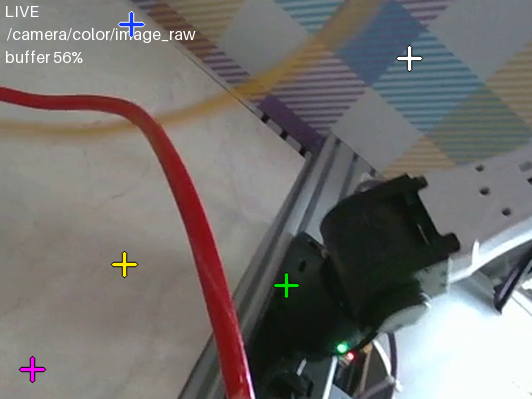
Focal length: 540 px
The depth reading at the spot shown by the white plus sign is sixty-two centimetres.
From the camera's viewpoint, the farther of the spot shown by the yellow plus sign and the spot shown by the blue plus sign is the spot shown by the blue plus sign.
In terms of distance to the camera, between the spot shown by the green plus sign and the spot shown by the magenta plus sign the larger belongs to the spot shown by the green plus sign.
